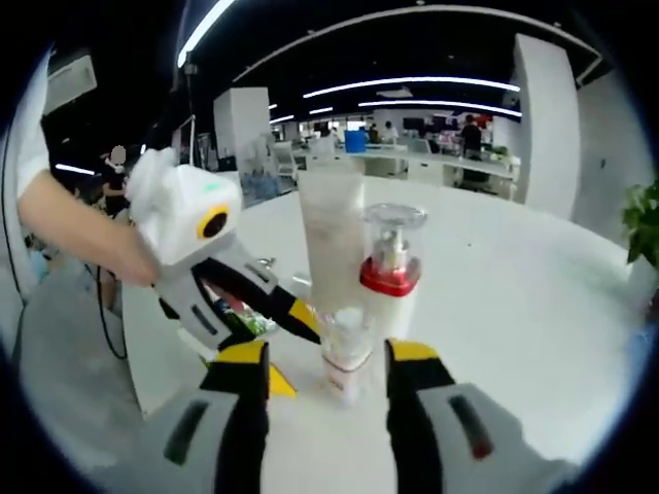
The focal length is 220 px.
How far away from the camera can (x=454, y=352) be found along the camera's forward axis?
0.194 m

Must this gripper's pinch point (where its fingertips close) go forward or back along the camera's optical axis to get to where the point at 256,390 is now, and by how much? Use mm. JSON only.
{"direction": "back", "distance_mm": 64}

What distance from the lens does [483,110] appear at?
11.497 feet

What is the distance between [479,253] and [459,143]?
4247mm

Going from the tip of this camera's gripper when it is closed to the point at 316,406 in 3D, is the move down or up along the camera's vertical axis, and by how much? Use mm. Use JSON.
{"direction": "down", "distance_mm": 97}

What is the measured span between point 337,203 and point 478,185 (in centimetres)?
328.6

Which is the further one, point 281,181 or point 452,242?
point 281,181

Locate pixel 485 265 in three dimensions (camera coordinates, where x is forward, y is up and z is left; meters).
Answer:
(0.329, -0.037, -0.301)

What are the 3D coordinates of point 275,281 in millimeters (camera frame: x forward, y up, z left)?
(186, -32, 46)

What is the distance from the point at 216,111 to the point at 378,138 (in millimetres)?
3860

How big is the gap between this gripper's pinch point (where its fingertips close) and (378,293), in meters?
0.033

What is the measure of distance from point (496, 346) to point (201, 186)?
33.5 cm

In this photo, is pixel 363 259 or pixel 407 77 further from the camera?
pixel 407 77

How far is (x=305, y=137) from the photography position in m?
5.037

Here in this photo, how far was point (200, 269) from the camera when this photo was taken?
6.10 inches

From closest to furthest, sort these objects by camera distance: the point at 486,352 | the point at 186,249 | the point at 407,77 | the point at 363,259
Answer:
the point at 186,249 < the point at 363,259 < the point at 486,352 < the point at 407,77

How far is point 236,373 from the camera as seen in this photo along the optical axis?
0.072 m

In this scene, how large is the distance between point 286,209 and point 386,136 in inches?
178.52

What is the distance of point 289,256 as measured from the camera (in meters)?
0.420

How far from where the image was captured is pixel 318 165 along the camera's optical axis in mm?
2935

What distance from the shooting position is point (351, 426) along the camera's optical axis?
5.56 inches

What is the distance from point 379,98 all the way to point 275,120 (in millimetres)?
2771

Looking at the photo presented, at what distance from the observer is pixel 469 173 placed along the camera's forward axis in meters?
2.521

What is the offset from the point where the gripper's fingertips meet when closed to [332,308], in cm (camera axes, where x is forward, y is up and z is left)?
(5.9, 0.0, 0.7)

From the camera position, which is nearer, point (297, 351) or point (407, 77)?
point (297, 351)

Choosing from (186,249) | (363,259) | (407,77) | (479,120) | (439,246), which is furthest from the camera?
(479,120)

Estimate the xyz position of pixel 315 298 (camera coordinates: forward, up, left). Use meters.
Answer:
(0.201, -0.051, 0.011)
